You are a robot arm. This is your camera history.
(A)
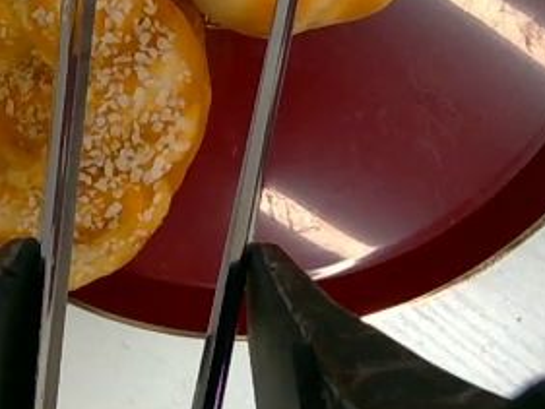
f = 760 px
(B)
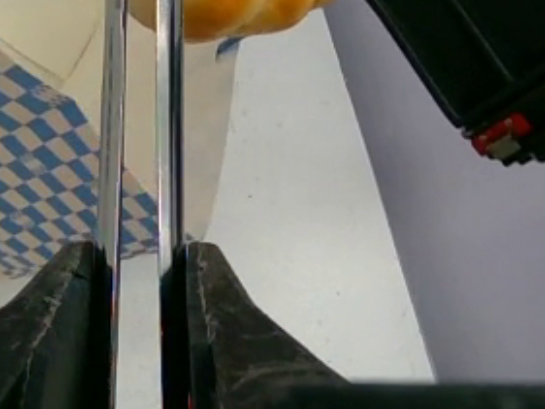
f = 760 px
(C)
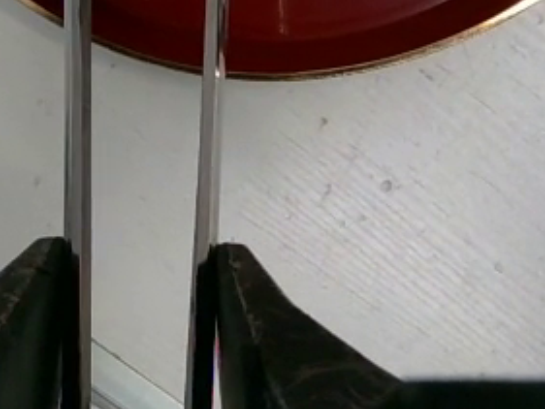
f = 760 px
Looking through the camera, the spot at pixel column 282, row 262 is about 0.313 m away.
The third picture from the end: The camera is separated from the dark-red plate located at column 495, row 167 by 0.294 m.
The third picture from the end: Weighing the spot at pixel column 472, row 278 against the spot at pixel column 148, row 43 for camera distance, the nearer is the spot at pixel column 148, row 43.
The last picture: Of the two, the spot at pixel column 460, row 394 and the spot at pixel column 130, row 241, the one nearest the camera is the spot at pixel column 460, row 394.
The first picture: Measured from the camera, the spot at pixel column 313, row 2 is 0.232 m away.
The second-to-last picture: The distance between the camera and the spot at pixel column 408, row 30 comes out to 0.276 m.
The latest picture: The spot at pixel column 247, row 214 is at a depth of 0.307 m.
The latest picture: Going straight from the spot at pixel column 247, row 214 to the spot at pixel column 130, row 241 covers 0.050 m.
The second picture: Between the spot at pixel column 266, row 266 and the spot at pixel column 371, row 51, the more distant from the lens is the spot at pixel column 371, row 51.
